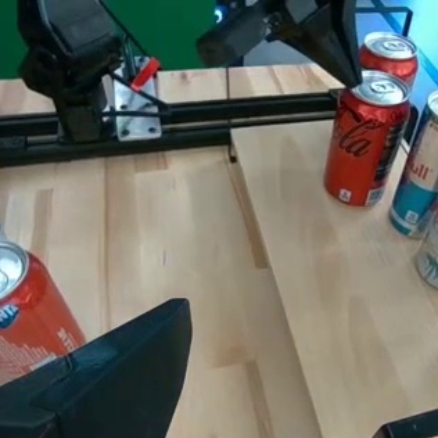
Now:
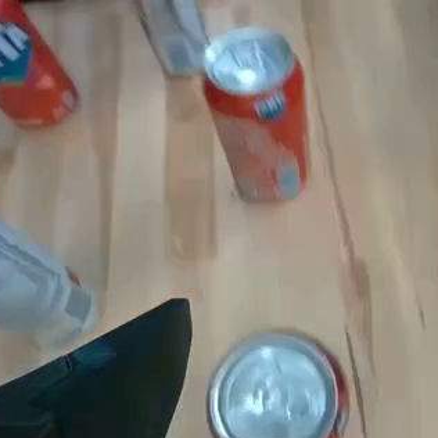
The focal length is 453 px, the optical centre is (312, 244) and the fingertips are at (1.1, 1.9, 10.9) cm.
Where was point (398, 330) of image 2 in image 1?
out of view
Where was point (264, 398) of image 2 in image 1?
out of view
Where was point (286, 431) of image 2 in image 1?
out of view
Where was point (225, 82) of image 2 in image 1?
out of view
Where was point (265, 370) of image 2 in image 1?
out of view
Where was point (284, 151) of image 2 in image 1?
[31, 350]
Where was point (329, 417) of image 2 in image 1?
out of view
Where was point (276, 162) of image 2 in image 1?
[24, 359]
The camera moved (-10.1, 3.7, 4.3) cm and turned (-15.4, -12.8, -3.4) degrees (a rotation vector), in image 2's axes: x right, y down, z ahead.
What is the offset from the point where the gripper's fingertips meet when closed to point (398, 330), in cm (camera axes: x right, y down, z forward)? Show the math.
Same point in image 1: out of view, so can't triangulate
Estimated depth ~ 32.0 cm
Right of the camera = (x - centre x) * depth / focal length = (398 - 312) * 32.0 / 453 = 6.1 cm
Down from the camera = (y - centre y) * depth / focal length = (330 - 244) * 32.0 / 453 = 6.1 cm
Offset = (right, down, depth) - fingertips = (6.1, 6.1, 32.0) - (1.1, 1.9, 10.9) = (5.0, 4.2, 21.1) cm
Is that point where the fingertips would close? no
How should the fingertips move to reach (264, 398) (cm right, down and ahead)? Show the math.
Same point in image 1: out of view, so can't triangulate
Estimated depth ~ 19.0 cm
Right of the camera = (x - centre x) * depth / focal length = (264 - 312) * 19.0 / 453 = -2.0 cm
Down from the camera = (y - centre y) * depth / focal length = (398 - 244) * 19.0 / 453 = 6.5 cm
Offset = (right, down, depth) - fingertips = (-2.0, 6.5, 19.0) - (1.1, 1.9, 10.9) = (-3.1, 4.6, 8.1) cm
Is that point where the fingertips would close? no
